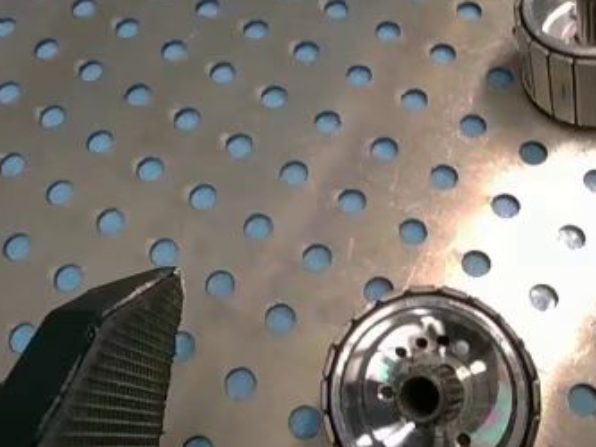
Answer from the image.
nearer item, the spot at (453, 27) vs the spot at (562, 363) = The spot at (562, 363)
nearer item, the spot at (178, 15) vs the spot at (83, 404) = The spot at (83, 404)
3D distance between the spot at (178, 15) and the spot at (552, 197) = 4.3 inches
the spot at (562, 363) to the spot at (453, 27) dist = 3.5 inches
camera range to the spot at (496, 306) = 5.8 inches
spatial distance the spot at (580, 231) to the spot at (496, 306) = 1.0 inches
the spot at (552, 197) distance to camera = 6.1 inches
